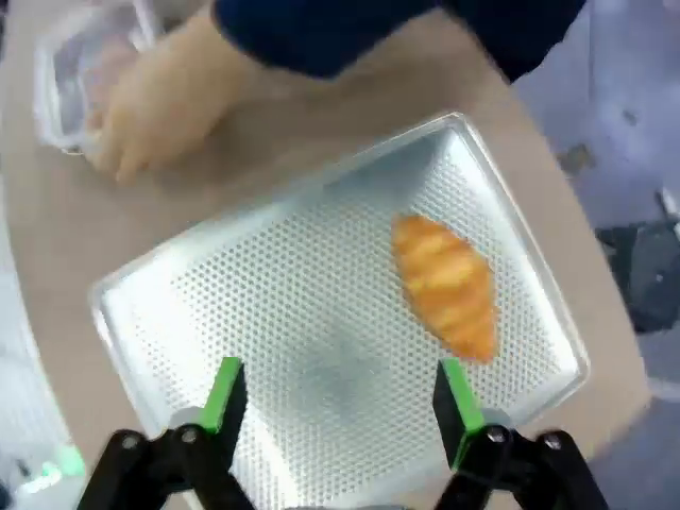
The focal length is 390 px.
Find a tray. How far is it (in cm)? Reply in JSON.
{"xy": [298, 308], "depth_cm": 33.5}
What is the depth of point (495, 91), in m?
0.367
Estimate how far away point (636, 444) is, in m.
1.112
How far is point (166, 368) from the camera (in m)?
0.325
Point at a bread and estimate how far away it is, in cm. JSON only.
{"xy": [446, 285], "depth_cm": 29.2}
